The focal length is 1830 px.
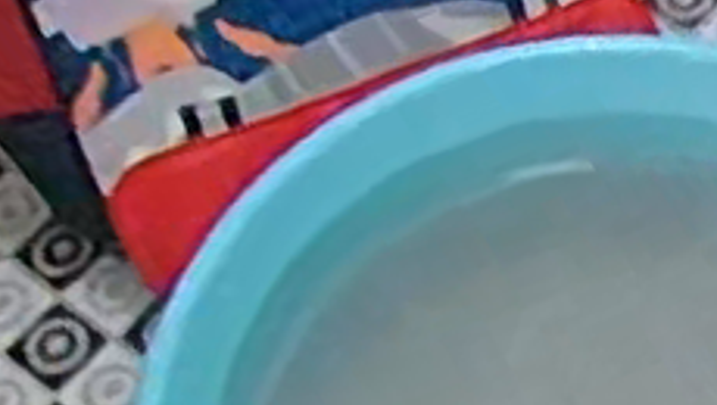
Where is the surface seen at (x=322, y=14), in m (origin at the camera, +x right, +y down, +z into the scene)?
(-0.016, -0.086, 0.832)

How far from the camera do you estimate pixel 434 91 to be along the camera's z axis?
751 mm

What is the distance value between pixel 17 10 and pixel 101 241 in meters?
0.123

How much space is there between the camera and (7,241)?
35.79 inches

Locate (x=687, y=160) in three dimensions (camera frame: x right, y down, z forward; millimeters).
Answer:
(142, -18, 787)

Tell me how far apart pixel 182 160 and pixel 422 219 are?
0.365ft

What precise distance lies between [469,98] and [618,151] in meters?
0.073

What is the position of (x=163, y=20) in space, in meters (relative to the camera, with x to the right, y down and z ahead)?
(-0.085, -0.080, 0.810)

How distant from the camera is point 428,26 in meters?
0.837

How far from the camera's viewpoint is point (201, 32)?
31.91 inches

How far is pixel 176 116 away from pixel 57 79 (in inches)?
2.53

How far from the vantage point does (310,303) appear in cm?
76.6

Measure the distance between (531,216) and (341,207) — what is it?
91 millimetres

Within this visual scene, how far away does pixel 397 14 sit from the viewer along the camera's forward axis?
83.3cm

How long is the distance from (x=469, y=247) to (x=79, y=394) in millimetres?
199

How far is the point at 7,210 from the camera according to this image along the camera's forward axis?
0.924 m

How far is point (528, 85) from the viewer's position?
75.8 centimetres

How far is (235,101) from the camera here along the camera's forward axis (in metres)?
0.795
